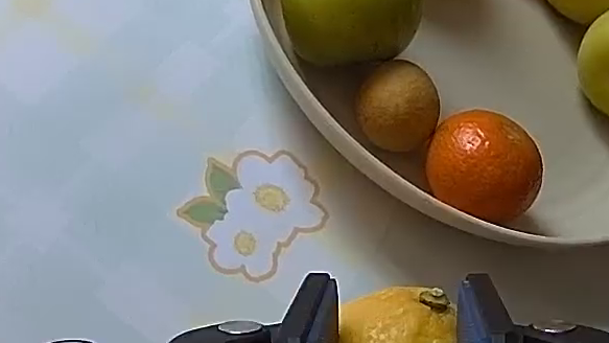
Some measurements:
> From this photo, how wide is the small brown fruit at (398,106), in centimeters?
Best guess: 2.6 centimeters.
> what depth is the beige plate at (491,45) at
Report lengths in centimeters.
I'd estimate 31.0 centimeters.
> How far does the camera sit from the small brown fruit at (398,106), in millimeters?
It's 240 millimeters away.
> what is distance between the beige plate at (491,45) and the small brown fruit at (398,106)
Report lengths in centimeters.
approx 8.3 centimeters
